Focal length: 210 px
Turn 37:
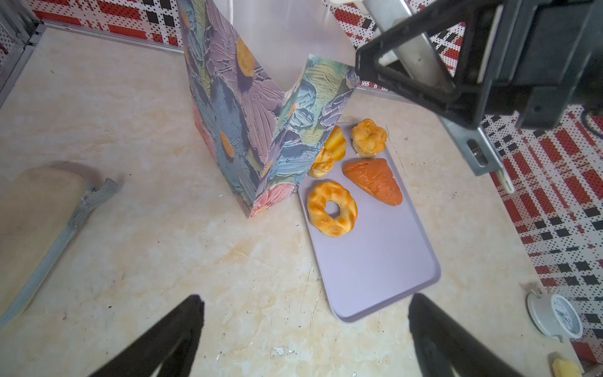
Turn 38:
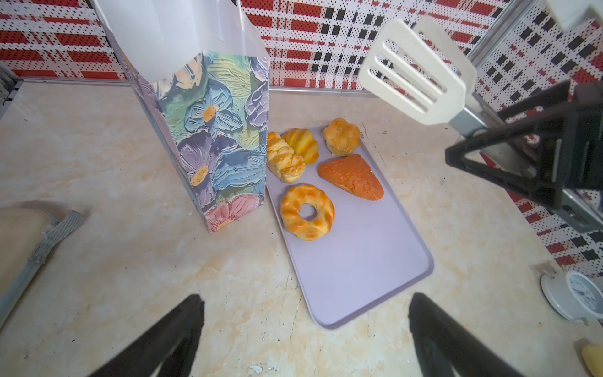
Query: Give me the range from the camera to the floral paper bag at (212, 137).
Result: 21.7 centimeters
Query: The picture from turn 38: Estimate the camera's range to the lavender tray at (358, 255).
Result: 39.9 centimeters
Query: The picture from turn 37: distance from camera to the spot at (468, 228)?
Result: 53.9 centimeters
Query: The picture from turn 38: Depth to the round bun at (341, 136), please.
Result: 48.2 centimeters
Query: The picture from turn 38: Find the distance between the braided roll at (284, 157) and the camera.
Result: 41.9 centimeters
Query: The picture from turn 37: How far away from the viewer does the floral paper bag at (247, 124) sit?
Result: 21.3 centimeters
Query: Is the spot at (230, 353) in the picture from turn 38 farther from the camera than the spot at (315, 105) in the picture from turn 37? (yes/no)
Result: yes
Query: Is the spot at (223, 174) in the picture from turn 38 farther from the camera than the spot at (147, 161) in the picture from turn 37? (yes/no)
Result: no
